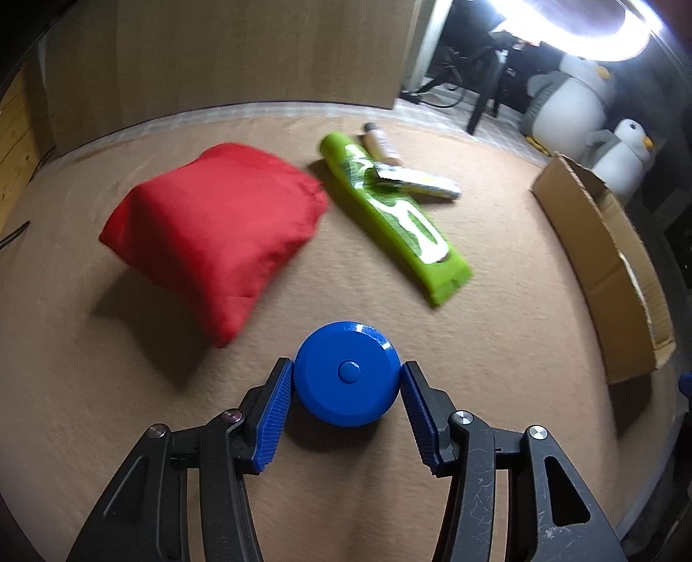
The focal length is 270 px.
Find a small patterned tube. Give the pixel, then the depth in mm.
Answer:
[424,182], 190 mm

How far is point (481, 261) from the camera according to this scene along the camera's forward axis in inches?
7.28

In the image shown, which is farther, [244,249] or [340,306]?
[340,306]

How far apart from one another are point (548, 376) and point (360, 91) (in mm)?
361

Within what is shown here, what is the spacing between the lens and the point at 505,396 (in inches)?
5.52

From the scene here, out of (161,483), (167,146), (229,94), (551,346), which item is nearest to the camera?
(161,483)

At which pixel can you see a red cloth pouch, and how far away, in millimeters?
(212, 241), 106 millimeters

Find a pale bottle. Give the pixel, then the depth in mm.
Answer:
(381,144), 203 mm

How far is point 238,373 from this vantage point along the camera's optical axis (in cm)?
12.6

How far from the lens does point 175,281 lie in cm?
10.3

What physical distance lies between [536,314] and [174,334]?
251 millimetres

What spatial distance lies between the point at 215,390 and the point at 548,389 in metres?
0.22

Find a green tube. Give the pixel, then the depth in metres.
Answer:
[389, 215], 0.172 metres

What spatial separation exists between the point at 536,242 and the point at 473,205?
0.257 ft

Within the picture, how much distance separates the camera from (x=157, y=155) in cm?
19.1

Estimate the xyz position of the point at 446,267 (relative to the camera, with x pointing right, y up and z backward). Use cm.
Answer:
(6.5, 1.8, -16.7)

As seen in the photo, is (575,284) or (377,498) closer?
(377,498)

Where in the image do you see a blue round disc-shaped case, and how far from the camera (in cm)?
(346, 374), 11.0 cm

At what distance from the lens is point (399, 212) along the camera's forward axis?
0.18m

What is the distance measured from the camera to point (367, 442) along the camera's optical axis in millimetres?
120

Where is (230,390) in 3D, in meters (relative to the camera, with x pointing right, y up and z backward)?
(-0.060, -0.049, -0.121)

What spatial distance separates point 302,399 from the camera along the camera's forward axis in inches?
4.29
